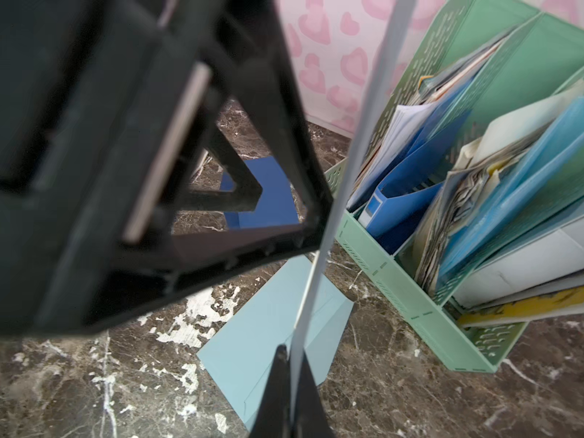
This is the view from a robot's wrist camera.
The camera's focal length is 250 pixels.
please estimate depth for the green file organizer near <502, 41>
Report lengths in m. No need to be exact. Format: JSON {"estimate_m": 0.28}
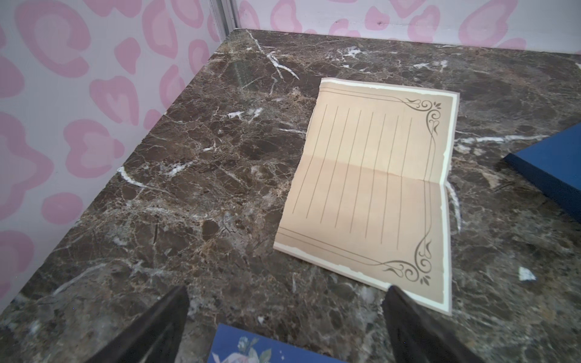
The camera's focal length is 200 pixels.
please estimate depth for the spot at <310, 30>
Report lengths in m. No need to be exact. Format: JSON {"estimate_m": 0.35}
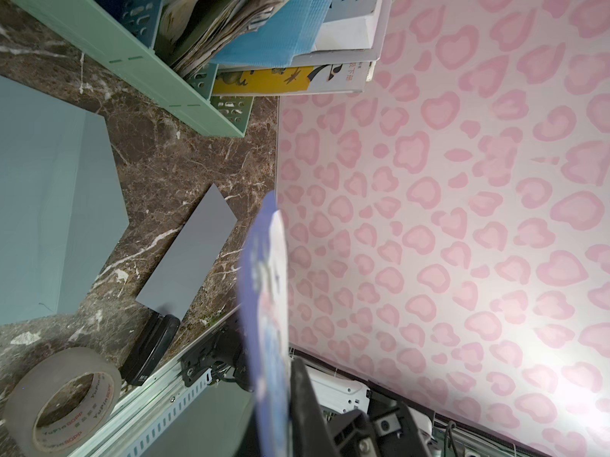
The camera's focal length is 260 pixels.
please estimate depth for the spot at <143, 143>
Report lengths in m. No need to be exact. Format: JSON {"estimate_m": 0.33}
